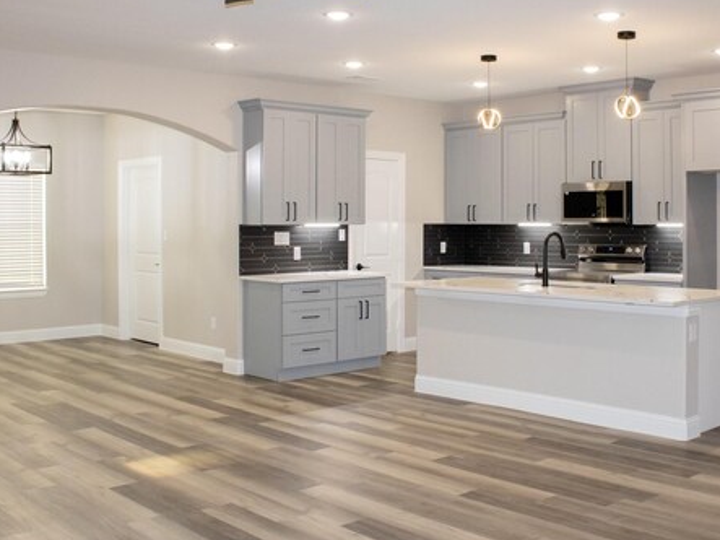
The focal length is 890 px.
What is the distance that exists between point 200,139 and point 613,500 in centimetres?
532

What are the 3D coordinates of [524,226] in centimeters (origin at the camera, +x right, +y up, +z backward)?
(179, 47, -964)

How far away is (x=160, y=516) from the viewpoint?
4346 millimetres

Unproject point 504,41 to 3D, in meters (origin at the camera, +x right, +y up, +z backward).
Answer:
(1.07, 1.69, -6.57)

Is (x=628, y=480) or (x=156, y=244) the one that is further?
(x=156, y=244)

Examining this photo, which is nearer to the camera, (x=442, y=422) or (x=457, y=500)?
(x=457, y=500)

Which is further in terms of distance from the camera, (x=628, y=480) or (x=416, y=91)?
(x=416, y=91)

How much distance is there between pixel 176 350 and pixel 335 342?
224 centimetres

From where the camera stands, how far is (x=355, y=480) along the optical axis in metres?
4.87

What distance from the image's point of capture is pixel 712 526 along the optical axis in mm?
3994

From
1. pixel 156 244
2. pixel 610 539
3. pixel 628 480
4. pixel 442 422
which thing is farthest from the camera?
pixel 156 244

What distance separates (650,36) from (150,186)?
20.3 ft

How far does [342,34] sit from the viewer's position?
253 inches

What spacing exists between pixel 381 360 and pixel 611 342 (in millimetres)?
3515

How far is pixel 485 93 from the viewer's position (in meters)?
9.28

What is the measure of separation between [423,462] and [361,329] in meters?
3.36

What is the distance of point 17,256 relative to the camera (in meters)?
10.9

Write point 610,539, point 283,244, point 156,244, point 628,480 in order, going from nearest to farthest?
1. point 610,539
2. point 628,480
3. point 283,244
4. point 156,244

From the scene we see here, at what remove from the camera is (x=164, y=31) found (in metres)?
6.38

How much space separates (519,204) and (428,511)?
5.43 m

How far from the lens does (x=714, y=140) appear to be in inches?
294

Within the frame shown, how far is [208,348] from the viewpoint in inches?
359

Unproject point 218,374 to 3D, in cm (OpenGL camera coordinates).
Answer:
(-131, -98, -837)
